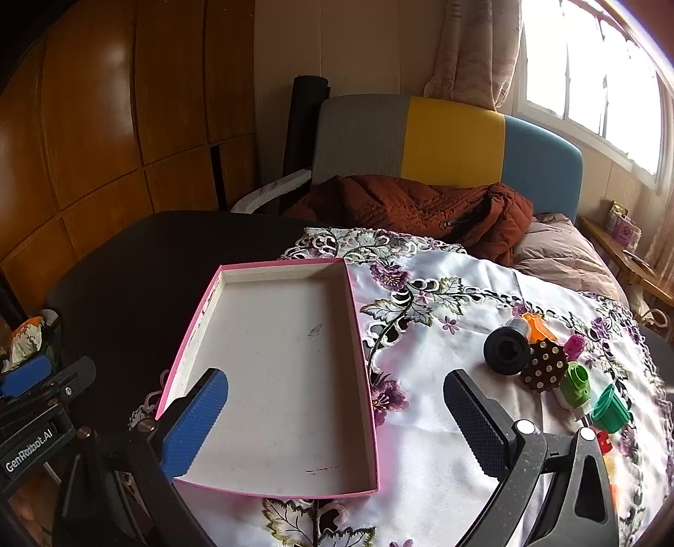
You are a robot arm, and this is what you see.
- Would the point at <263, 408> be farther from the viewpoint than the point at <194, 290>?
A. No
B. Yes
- A
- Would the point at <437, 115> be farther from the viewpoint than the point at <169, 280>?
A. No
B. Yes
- B
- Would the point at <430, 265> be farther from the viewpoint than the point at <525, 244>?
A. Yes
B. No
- B
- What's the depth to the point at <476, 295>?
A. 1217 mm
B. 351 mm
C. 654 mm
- B
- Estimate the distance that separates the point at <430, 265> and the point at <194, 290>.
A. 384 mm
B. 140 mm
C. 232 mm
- A
